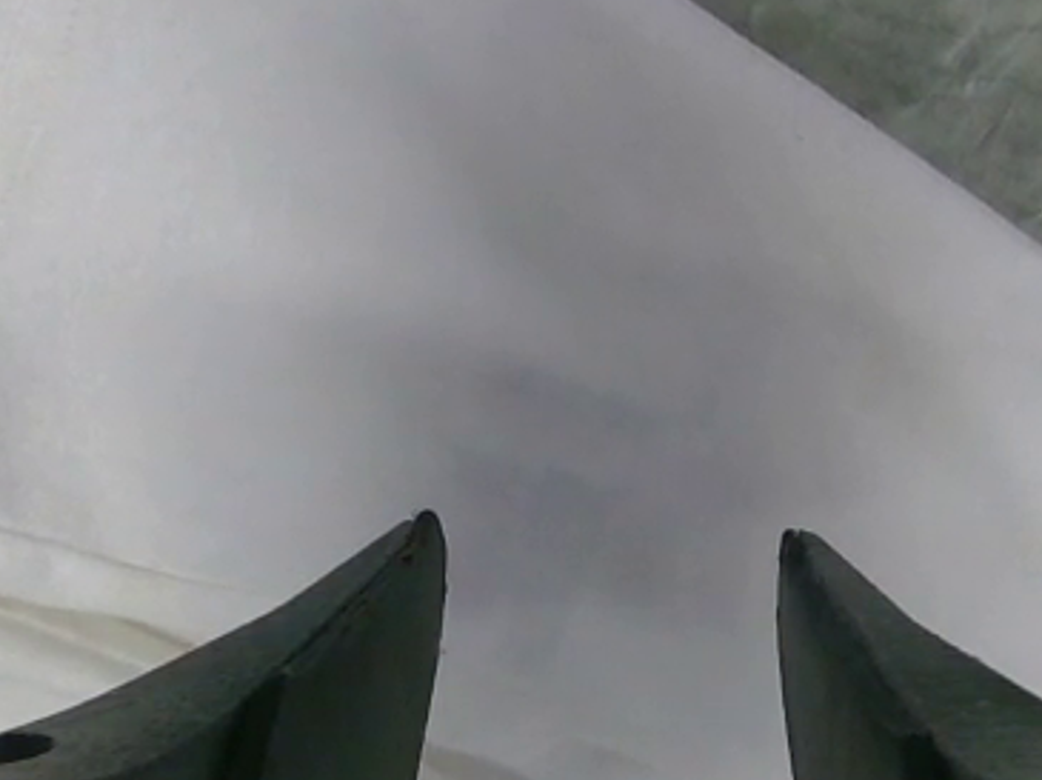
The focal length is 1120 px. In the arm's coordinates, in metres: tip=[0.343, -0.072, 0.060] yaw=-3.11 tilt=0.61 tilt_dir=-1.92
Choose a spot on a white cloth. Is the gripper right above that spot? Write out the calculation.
White cloth: pixel (252, 195)
Spot straight below the gripper: (549, 433)
Error right in the image ≈ -0.045 m
Error up in the image ≈ 0.042 m
Image right, in the arm's axes = (cos(yaw), sin(yaw)) = (cos(-3.11), sin(-3.11)) = (-1.000, -0.032)
Image up, in the arm's axes = (-sin(yaw), cos(yaw)) = (0.032, -1.000)
Move = error right * image right + error up * image up = -0.045 * (-1.000, -0.032) + 0.042 * (0.032, -1.000) = (0.046, -0.041) m
Target = tip + move = (0.343, -0.072) + (0.046, -0.041) = (0.389, -0.113) m
Distance to move = sqrt(0.046^2 + (-0.041)^2) = 0.062 m
Lined up (within 0.02 m)? 0.062 >= 0.02, so no
